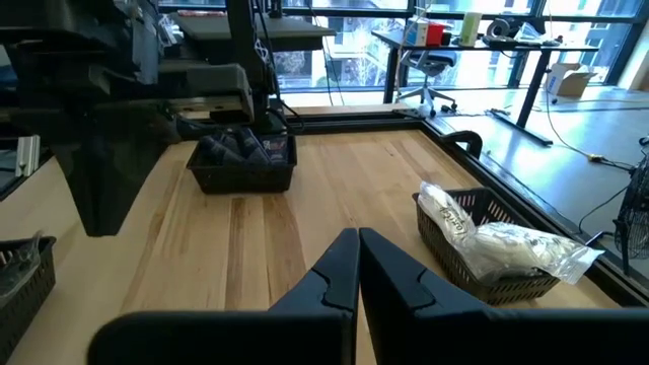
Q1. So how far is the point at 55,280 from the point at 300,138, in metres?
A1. 0.453

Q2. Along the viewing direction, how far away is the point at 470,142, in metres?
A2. 0.647

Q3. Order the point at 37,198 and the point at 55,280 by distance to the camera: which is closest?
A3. point at 55,280

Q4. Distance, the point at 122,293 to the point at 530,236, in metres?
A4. 0.408

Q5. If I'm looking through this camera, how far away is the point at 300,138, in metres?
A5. 0.680

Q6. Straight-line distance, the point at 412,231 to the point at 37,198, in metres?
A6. 0.527

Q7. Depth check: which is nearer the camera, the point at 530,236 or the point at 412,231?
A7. point at 530,236

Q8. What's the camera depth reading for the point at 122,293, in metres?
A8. 0.330

